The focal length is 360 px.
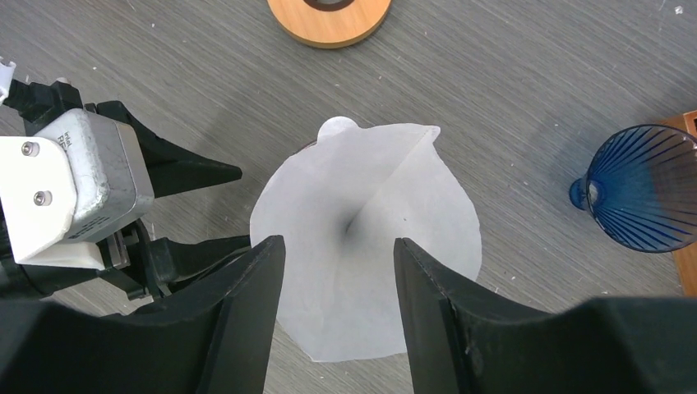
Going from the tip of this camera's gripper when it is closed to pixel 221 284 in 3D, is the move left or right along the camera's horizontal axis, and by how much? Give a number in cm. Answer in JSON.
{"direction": "left", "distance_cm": 2.8}

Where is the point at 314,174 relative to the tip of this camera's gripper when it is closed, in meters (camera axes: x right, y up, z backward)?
(-0.010, 0.030, -0.008)

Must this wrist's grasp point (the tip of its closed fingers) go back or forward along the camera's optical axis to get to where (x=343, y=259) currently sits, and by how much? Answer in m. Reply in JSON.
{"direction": "forward", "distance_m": 0.021}

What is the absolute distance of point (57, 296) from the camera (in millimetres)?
345

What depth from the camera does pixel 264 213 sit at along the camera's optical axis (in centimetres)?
15.2

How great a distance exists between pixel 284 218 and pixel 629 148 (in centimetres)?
28.6

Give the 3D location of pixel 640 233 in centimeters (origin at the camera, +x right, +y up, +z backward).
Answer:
(23.3, -2.5, -27.6)

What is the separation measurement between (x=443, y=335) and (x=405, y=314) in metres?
0.046

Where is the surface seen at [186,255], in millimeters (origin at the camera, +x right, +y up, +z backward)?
(-92, -32, -207)

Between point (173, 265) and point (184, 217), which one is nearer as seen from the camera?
point (173, 265)

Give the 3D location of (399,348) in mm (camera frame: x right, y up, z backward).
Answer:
(25, -66, -160)

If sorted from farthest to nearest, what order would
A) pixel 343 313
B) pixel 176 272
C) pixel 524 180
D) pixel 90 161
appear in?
pixel 524 180, pixel 176 272, pixel 343 313, pixel 90 161

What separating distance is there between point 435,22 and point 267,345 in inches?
13.42

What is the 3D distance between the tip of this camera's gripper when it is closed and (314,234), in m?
0.019

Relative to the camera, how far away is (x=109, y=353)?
4.3 centimetres

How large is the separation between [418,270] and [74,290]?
0.380m

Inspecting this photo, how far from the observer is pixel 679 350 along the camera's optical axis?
3.1cm

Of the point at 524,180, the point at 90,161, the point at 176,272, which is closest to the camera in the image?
the point at 90,161

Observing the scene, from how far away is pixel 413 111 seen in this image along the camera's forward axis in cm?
34.3

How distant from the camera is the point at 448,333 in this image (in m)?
0.072

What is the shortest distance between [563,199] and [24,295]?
0.409 metres

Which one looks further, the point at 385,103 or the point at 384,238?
the point at 385,103

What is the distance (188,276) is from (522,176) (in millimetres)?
300

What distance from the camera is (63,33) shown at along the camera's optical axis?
1.167 feet

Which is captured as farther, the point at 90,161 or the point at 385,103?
the point at 385,103

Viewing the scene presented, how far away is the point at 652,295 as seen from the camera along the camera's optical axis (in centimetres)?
34.5

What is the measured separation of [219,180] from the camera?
11.36 inches
